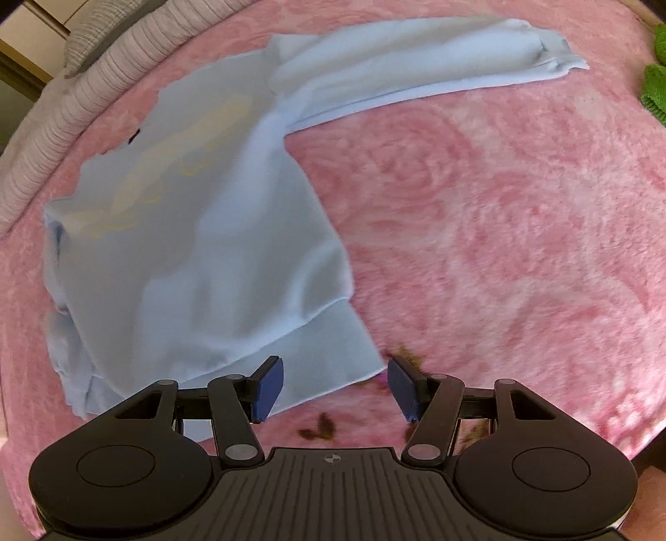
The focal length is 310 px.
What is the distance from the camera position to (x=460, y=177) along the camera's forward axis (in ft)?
0.711

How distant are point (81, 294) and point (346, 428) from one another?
0.353m

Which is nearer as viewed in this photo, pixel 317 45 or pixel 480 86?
pixel 480 86

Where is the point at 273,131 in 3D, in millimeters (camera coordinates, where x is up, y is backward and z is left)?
(147, -260, 57)

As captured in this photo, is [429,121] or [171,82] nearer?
[429,121]

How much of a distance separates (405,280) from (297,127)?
17.0 cm

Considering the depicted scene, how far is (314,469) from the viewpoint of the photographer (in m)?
0.054

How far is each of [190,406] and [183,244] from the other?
0.220m

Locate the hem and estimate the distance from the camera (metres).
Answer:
[325, 354], 0.205 metres

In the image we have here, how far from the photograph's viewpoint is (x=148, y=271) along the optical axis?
27.2 cm

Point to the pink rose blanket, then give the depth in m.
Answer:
(500, 229), 0.202 m

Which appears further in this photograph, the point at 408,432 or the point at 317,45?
the point at 317,45

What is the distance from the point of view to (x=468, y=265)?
0.669 ft

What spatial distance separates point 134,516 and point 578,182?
310 mm

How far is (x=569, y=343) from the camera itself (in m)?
0.173

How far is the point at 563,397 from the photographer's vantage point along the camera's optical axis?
0.548ft

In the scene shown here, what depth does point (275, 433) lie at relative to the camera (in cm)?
21.2

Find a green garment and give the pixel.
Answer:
(656, 83)

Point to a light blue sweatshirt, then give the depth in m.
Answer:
(200, 250), 0.258 m

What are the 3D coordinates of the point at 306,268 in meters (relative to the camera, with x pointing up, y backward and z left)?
(0.016, -0.223, 0.021)

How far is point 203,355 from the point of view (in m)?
0.235
